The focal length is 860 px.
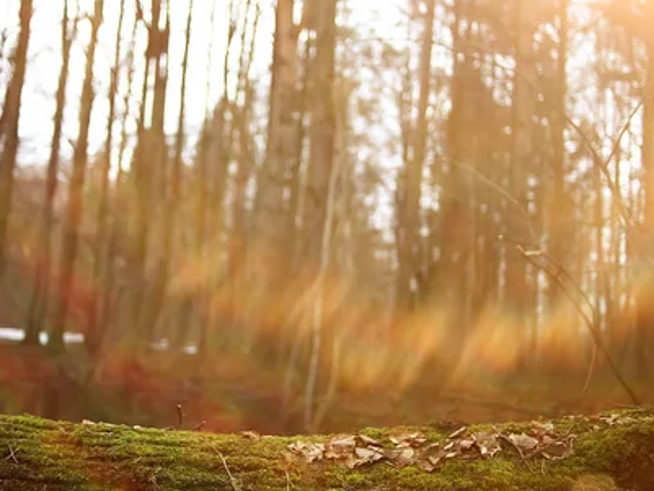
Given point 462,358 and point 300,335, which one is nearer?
point 300,335

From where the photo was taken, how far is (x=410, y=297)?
2185cm

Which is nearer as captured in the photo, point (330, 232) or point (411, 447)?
point (411, 447)

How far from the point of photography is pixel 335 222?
40.6 ft

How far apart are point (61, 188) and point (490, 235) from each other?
14.3m

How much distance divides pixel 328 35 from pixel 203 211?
13.8 m

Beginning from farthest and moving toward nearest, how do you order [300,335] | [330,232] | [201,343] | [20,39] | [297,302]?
[201,343]
[20,39]
[297,302]
[300,335]
[330,232]

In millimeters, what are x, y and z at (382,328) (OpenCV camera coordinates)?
(1690, 2550, 26748)

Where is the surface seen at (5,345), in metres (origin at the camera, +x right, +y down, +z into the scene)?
(-7.78, 2.41, 20.54)

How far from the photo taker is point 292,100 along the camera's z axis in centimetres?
1697

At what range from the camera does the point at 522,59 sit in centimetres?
1411

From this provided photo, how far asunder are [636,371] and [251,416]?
9503 mm

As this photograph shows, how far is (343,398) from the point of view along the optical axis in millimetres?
14927

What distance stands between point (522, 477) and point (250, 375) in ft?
49.5

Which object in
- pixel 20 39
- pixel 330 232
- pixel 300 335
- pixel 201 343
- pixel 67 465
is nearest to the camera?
pixel 67 465

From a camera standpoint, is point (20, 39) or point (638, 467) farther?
point (20, 39)

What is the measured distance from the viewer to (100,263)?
23.7 metres

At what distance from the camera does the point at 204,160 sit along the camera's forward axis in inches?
999

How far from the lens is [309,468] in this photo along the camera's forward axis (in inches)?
131

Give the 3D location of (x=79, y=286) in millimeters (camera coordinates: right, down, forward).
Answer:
(-8201, 1353, 28179)

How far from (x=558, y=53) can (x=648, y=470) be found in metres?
18.7

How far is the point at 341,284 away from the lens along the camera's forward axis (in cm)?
1354

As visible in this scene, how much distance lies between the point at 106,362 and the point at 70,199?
13.9ft
